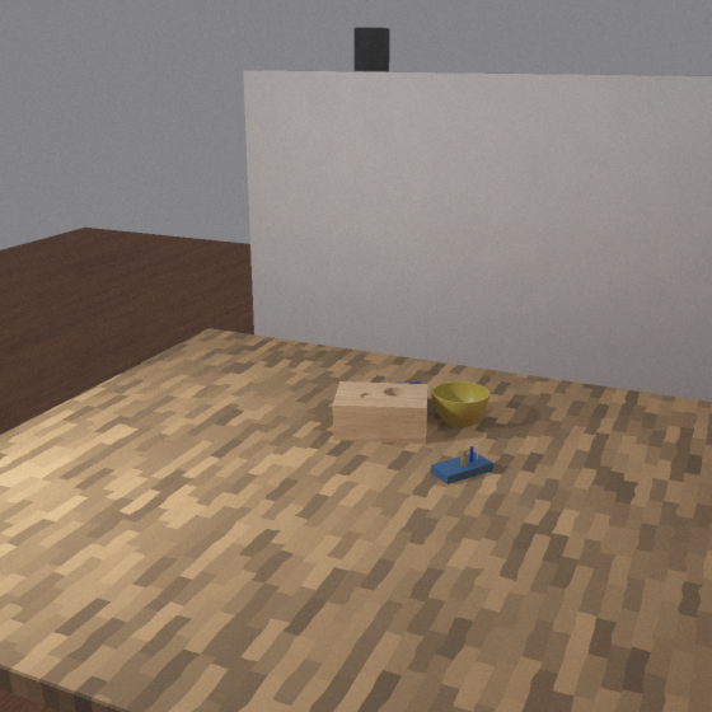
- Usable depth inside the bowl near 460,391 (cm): 4.6 centimetres
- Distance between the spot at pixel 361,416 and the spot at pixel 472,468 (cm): 18.7 centimetres
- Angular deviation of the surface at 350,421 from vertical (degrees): 0 degrees
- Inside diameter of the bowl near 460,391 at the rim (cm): 8.2 centimetres
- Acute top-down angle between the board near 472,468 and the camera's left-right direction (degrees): 30 degrees
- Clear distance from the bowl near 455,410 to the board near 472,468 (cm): 9.5 centimetres
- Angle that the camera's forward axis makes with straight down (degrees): 70 degrees
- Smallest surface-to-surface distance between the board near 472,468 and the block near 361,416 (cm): 7.8 centimetres
